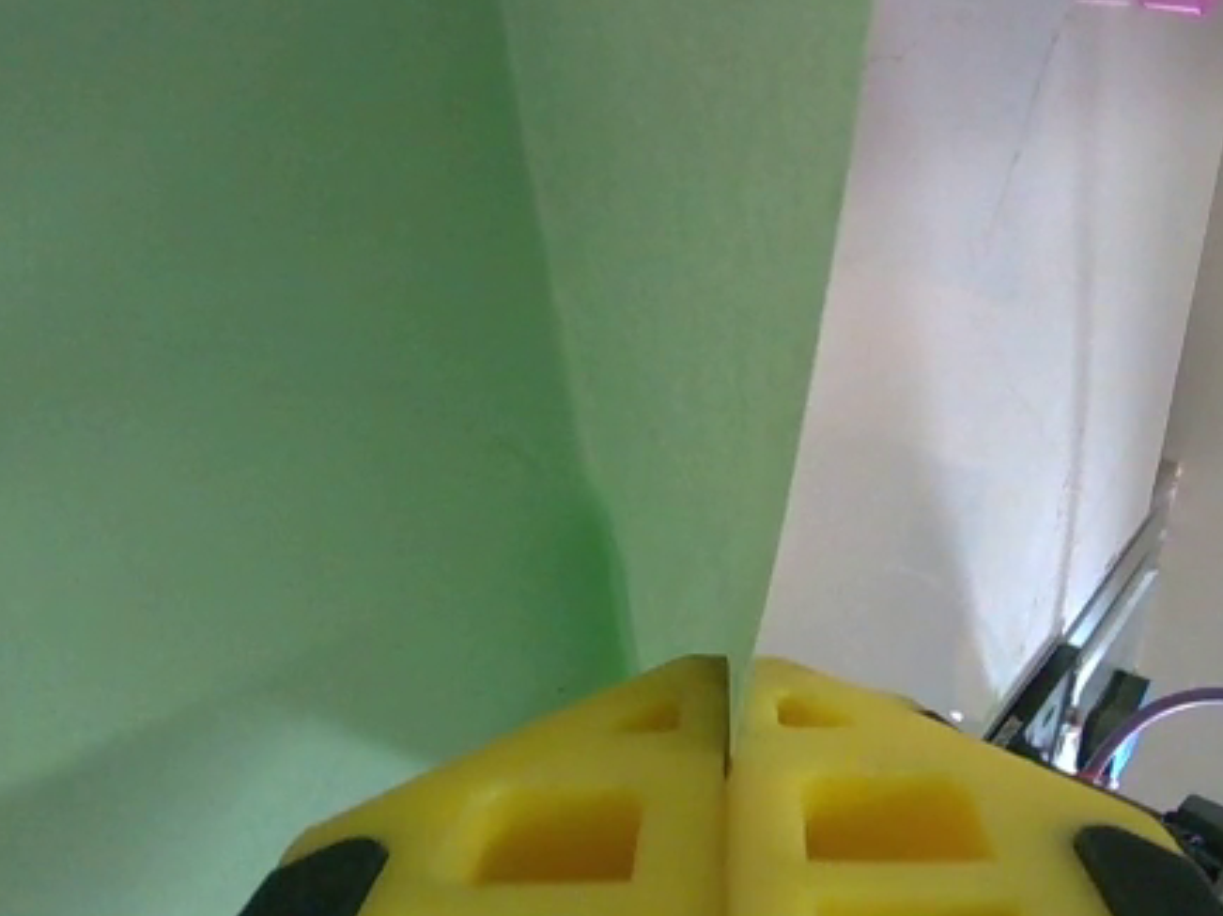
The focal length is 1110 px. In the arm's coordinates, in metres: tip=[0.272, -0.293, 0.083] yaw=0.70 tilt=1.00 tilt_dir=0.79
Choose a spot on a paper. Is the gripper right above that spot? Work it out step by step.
Paper: pixel (232, 333)
Spot straight below the gripper: (253, 498)
Error right in the picture ~ 0.000 m
Error up in the picture ~ 0.021 m
Picture right, in the arm's axes = (cos(yaw), sin(yaw)) = (cos(0.70), sin(0.70)) = (0.765, 0.644)
Picture up, in the arm's axes = (-sin(yaw), cos(yaw)) = (-0.644, 0.765)
Move = error right * picture right + error up * picture up = 0.000 * (0.765, 0.644) + 0.021 * (-0.644, 0.765) = (-0.014, 0.016) m
Target = tip + move = (0.272, -0.293) + (-0.014, 0.016) = (0.258, -0.277) m
Length of the move = sqrt((-0.014)**2 + 0.016**2) = 0.021 m
Lined up (within 0.02 m)? 0.021 >= 0.02, so no
